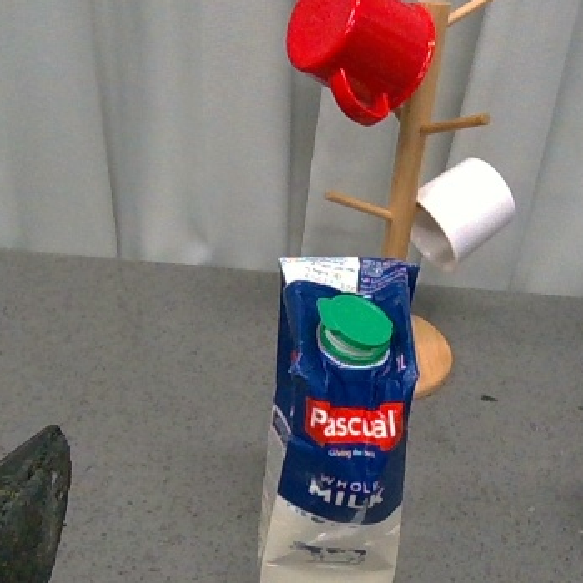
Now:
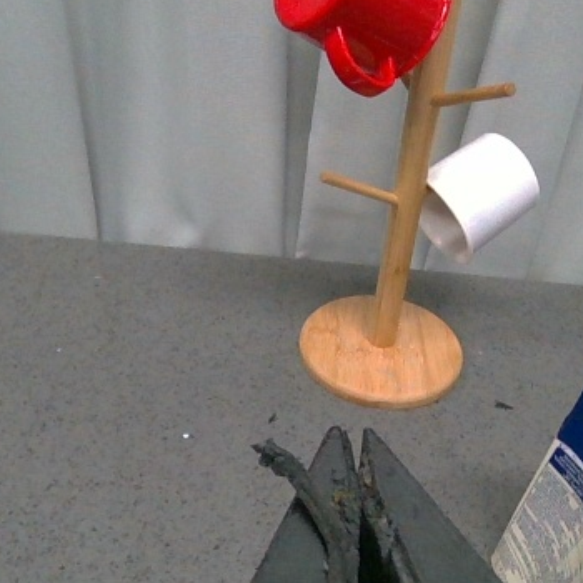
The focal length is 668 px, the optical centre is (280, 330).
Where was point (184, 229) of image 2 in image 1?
[197, 247]
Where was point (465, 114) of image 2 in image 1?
[450, 140]
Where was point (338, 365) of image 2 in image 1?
hidden
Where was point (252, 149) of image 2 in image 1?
[259, 174]
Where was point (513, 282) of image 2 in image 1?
[497, 293]
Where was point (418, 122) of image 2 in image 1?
[409, 147]
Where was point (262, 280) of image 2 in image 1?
[269, 293]
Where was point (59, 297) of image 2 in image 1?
[85, 308]
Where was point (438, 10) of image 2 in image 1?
[424, 54]
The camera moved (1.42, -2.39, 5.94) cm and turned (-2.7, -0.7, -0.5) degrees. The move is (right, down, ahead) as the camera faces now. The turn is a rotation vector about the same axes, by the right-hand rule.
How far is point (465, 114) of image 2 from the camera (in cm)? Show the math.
In image 1: (450, 140)
Lens distortion: small
With the camera's turn undone = (450, 140) rotated by (2.7, 0.7, 0.5) degrees = (463, 106)
Parallax in y = 106 - 114 = -8 px, too small to triangulate
Estimated depth ~ 55.6 cm
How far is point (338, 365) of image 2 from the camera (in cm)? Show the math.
In image 1: hidden, so can't triangulate
Estimated depth ~ 51.0 cm
